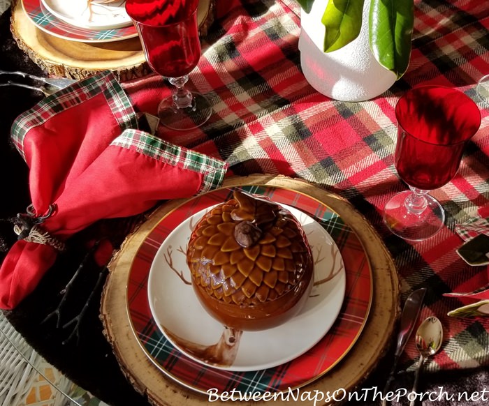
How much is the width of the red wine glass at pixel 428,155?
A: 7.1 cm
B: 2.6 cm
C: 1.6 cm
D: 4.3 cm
A
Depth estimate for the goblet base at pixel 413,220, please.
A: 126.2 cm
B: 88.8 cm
B
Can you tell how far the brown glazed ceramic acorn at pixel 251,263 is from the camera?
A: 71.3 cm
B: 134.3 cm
A
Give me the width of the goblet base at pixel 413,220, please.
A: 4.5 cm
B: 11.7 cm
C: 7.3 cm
C
